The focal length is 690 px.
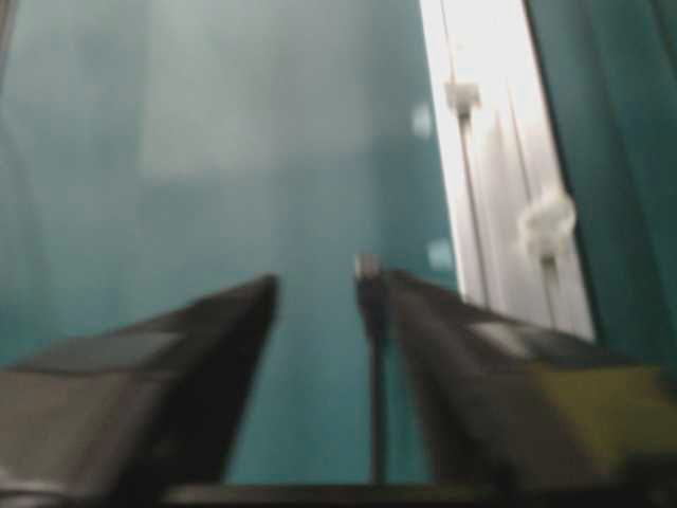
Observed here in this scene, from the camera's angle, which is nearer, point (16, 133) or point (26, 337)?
point (26, 337)

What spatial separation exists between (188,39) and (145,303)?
0.657 ft

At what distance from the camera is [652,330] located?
35.2 cm

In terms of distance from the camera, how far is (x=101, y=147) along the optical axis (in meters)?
0.468

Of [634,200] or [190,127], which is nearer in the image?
[634,200]

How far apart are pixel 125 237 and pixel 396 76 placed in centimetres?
20.4

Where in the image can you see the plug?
(366,269)

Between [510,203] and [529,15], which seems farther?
[529,15]

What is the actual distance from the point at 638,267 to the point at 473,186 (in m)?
0.098

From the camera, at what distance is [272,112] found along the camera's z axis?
451 millimetres

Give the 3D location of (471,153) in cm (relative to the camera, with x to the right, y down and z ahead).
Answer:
(7.7, -6.5, 38.5)

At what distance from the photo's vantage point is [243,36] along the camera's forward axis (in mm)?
480

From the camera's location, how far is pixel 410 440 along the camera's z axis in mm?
354

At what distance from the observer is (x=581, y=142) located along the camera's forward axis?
1.308 feet

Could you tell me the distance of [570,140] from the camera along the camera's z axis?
1.314 ft

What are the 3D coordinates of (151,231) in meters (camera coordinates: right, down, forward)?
(-0.116, -0.024, 0.431)

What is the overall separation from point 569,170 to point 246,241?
0.194m

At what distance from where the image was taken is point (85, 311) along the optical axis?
422 mm
